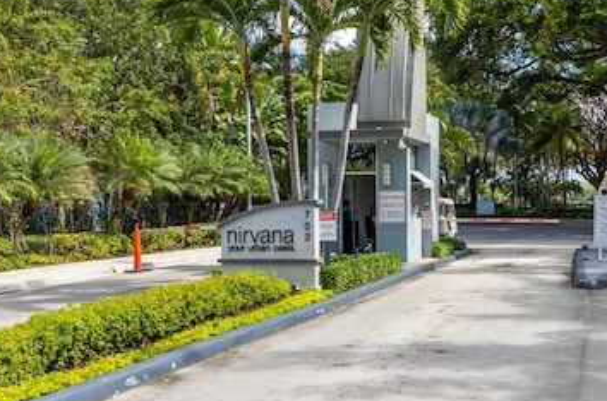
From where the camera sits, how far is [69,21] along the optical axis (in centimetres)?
2995

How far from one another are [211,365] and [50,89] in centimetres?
1864

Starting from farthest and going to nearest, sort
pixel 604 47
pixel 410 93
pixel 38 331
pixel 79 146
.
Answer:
pixel 604 47 → pixel 79 146 → pixel 410 93 → pixel 38 331

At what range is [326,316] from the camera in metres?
12.7

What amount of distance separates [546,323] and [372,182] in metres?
10.5

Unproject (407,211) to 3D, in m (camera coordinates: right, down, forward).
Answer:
(2.27, 0.24, 19.45)

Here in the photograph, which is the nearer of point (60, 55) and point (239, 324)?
point (239, 324)

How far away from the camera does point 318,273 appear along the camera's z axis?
14185mm

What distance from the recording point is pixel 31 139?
21336 millimetres

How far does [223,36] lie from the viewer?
58.0 ft

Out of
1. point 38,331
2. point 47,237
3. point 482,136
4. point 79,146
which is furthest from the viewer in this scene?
point 482,136

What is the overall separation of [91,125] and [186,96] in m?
6.83

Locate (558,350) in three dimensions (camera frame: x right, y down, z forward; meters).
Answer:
(2.75, 1.62, 9.63)

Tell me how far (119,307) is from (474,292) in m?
7.79

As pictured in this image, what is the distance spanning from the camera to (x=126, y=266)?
21696 mm

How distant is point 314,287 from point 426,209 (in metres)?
8.29

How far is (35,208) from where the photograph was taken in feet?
72.3

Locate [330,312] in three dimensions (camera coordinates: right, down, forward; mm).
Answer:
(389, 1641, 13035)

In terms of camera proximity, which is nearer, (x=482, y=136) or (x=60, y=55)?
(x=60, y=55)

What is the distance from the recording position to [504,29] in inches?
1355

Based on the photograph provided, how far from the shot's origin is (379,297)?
14987 mm

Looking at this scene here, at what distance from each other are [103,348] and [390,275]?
359 inches

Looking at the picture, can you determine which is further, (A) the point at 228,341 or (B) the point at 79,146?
(B) the point at 79,146
